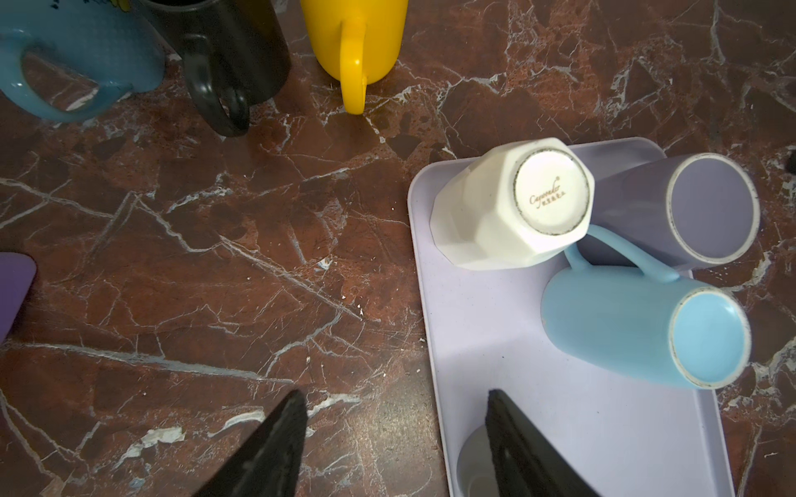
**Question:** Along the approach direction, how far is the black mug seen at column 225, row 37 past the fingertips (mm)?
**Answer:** around 159 mm

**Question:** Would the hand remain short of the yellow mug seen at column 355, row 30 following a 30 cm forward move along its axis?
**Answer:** no

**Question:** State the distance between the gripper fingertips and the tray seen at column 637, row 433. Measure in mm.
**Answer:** around 315 mm

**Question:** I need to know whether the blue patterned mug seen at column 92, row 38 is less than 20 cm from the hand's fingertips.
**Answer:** no

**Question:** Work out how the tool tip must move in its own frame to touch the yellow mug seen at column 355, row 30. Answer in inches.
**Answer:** 1 in left, 5 in up, 6 in forward

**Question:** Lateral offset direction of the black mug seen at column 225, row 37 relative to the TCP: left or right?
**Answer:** left

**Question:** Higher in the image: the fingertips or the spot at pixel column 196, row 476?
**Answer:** the fingertips

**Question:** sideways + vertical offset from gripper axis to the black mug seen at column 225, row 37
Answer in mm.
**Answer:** 108 mm left, 121 mm up

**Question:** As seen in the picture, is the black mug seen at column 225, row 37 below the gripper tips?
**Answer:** no

